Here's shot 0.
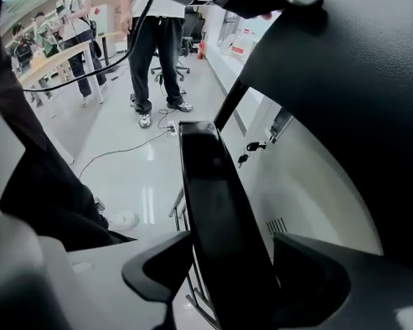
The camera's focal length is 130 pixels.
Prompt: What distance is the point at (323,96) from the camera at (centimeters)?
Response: 6.5 centimeters

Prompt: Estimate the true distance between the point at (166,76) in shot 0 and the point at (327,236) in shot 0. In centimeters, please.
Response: 126.0 centimeters

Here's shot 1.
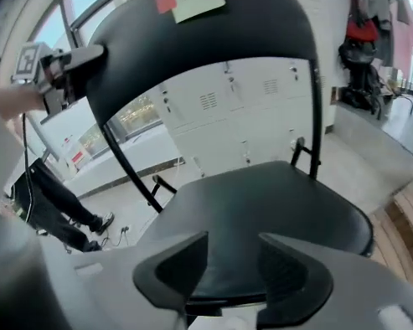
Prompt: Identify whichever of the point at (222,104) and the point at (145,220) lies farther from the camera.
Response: the point at (145,220)

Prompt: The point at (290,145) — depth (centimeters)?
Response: 66.3 centimeters

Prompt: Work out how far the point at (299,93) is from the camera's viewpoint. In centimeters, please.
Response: 47.7 centimeters

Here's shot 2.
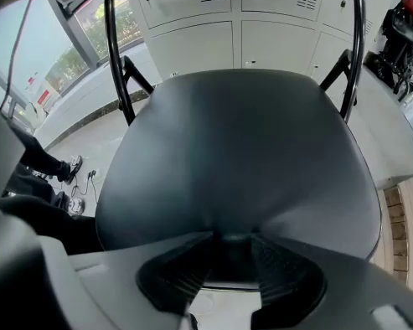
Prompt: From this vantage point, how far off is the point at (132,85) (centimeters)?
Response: 85.0 centimeters

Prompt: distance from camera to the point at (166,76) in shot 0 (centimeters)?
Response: 92.9 centimeters

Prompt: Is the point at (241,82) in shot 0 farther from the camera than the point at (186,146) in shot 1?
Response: no

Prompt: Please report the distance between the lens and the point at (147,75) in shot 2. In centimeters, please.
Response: 79.9 centimeters

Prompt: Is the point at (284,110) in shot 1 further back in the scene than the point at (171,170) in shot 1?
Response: no

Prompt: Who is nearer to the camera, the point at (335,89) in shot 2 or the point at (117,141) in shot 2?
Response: the point at (335,89) in shot 2

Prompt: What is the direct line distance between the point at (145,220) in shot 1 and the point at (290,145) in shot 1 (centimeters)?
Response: 115.9 centimeters

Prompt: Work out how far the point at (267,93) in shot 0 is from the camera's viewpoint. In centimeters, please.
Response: 11.4 centimeters

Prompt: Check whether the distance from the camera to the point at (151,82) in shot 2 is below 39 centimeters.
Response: no

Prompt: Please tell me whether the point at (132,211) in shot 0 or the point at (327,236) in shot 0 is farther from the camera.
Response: the point at (132,211) in shot 0

